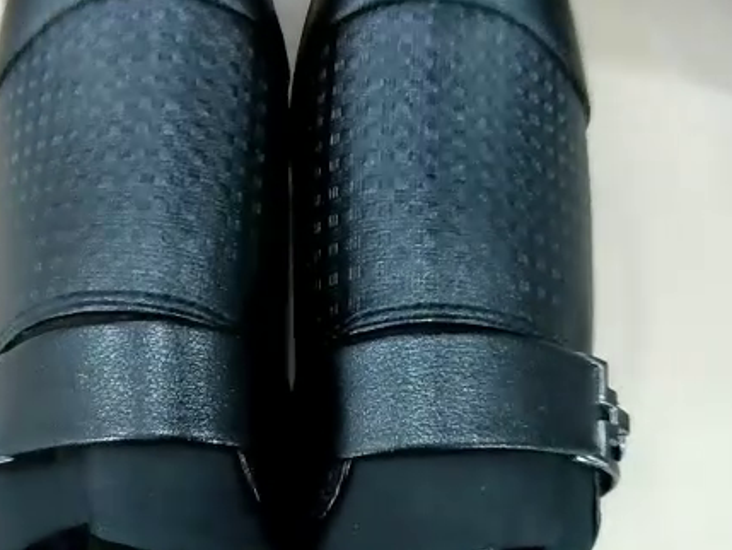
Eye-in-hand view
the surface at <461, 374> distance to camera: 10.8 cm
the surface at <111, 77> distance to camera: 11.4 cm
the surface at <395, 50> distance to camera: 12.4 cm
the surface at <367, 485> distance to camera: 10.3 cm
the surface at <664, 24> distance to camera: 22.6 cm
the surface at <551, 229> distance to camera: 12.4 cm
